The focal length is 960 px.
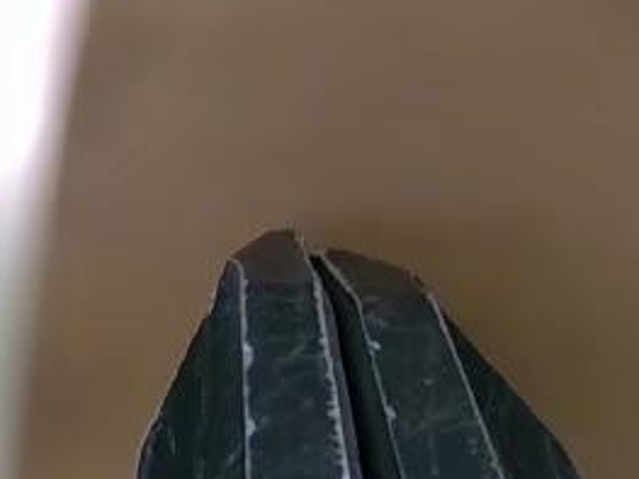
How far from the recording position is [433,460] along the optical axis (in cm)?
6.4

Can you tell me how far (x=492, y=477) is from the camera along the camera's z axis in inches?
2.55

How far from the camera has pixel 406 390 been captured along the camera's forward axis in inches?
2.69

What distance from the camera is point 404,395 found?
0.068 metres

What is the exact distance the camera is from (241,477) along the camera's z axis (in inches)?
2.47

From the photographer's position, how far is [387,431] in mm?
66

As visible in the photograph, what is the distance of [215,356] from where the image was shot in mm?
72

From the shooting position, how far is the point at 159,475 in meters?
0.065

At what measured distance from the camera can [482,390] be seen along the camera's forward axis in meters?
0.071

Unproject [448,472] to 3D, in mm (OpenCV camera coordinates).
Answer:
(8, 15, 64)
